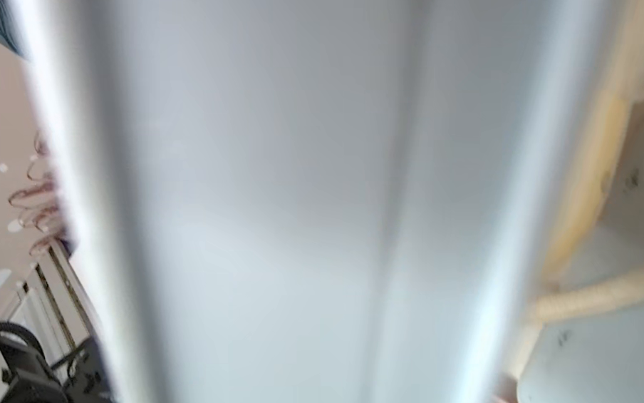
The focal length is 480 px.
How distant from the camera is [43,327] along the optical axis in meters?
0.631

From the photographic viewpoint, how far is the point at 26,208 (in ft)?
2.150

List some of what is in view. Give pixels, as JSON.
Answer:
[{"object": "light blue pencil case", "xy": [281, 95]}]

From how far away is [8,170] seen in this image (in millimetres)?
620

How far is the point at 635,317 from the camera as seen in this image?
28.8 centimetres

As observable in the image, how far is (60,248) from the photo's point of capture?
2.239 feet

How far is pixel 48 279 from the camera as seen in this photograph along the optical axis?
670 millimetres
